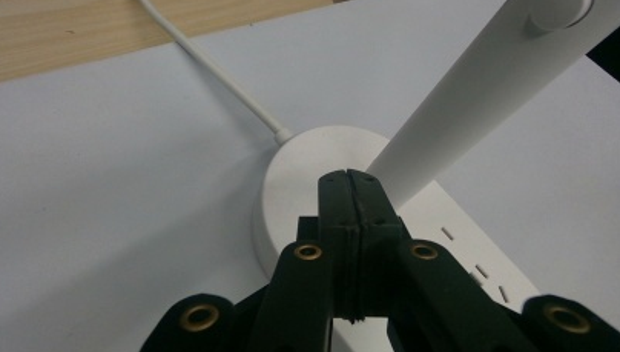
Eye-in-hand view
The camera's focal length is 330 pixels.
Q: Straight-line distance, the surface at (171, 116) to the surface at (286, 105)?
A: 7.2 cm
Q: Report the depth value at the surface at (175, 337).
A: 5.3 cm
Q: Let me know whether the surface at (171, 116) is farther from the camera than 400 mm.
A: nope
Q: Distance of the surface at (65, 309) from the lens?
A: 13.3 cm
